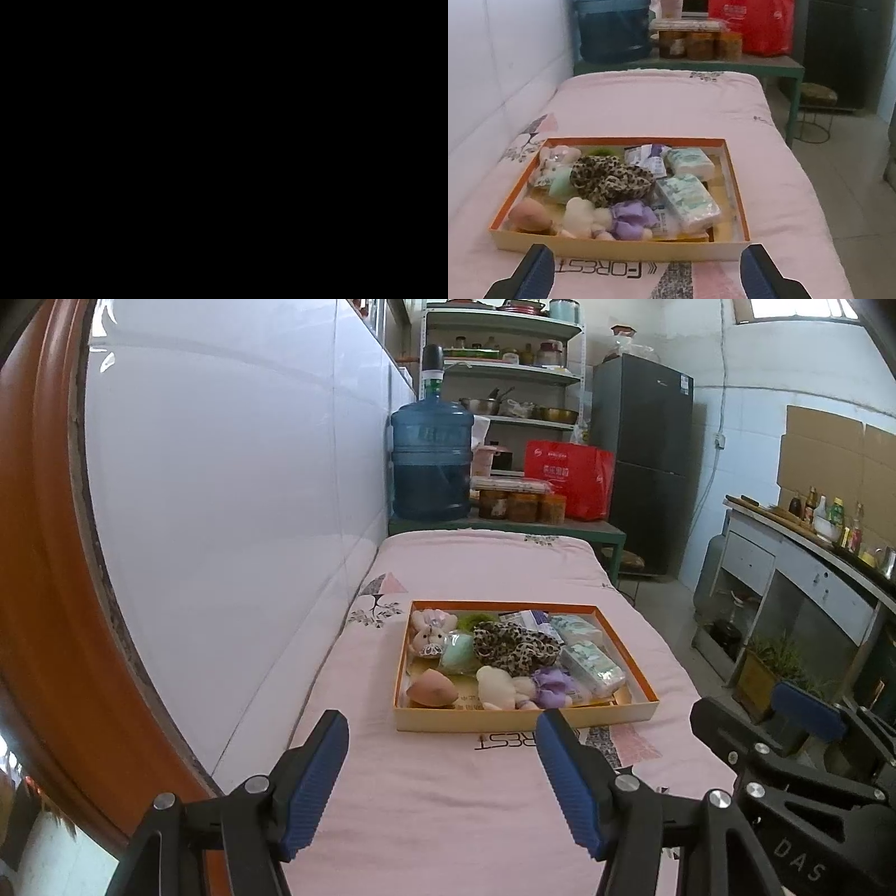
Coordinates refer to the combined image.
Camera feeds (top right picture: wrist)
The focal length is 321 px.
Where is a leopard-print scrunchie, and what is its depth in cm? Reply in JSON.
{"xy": [612, 178], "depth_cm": 36.8}
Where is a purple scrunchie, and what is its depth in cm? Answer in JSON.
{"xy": [631, 217], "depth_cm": 34.8}
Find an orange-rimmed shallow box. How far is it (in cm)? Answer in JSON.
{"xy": [624, 251], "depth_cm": 33.2}
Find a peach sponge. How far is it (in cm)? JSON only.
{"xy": [530, 212], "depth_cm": 36.1}
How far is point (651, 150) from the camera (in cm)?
47.1
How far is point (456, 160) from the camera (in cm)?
44.1
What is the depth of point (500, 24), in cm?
55.1
